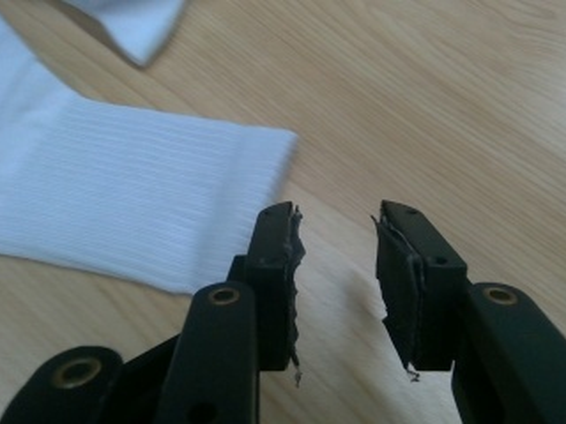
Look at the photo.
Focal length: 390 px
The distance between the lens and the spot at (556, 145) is 15.1 centimeters.
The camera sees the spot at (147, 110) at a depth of 16.9 centimeters.
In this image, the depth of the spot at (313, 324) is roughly 12.9 centimeters.
